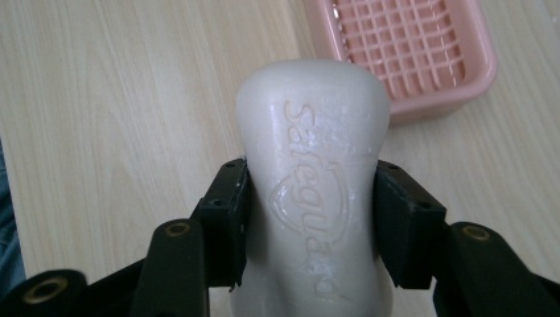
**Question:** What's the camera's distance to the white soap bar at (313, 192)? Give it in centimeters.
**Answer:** 6.9

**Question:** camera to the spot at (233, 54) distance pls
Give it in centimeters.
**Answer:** 19.1

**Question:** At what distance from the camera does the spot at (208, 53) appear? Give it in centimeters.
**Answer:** 19.1

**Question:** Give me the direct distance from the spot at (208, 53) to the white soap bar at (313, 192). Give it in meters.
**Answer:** 0.155

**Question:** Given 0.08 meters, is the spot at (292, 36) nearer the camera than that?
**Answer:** No.

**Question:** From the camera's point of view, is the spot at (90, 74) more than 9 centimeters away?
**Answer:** Yes.

